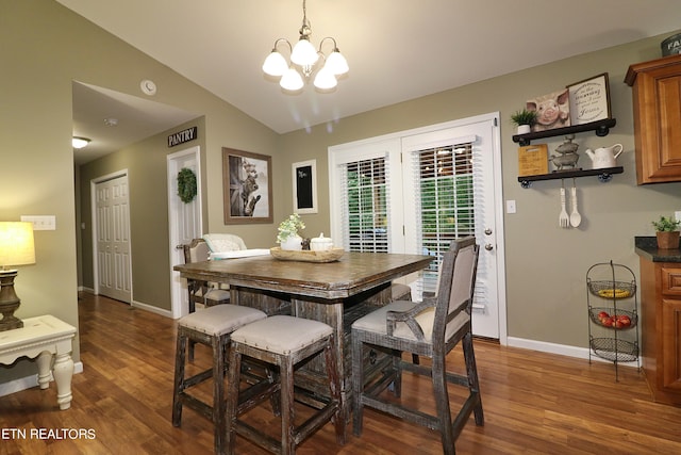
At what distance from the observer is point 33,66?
2.54m

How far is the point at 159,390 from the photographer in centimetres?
237

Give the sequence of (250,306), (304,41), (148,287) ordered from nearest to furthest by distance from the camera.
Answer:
(304,41), (250,306), (148,287)

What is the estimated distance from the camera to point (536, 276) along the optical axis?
285 cm

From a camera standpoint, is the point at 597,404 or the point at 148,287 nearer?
the point at 597,404

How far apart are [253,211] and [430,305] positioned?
3029 millimetres

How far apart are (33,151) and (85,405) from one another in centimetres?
188

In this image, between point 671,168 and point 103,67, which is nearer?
point 671,168

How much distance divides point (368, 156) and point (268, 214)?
154cm

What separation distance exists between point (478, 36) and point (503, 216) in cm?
147

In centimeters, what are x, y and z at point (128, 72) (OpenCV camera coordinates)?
(-197, -143, 313)

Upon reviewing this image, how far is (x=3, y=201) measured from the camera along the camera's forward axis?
241cm

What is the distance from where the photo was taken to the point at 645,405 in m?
2.01

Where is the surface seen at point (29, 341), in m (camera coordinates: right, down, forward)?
(-1.90, 0.69, 2.06)

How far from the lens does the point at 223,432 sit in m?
1.64

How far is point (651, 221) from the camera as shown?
2404 mm

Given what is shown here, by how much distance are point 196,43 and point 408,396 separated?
336 centimetres

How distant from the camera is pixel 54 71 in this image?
2.65 m

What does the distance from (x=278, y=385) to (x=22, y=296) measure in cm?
213

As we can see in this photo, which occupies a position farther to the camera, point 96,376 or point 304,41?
point 96,376

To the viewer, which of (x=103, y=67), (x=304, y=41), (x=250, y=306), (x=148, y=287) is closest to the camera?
(x=304, y=41)

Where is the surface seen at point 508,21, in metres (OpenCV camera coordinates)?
(1.20, -1.47, 2.41)

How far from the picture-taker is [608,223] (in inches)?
101
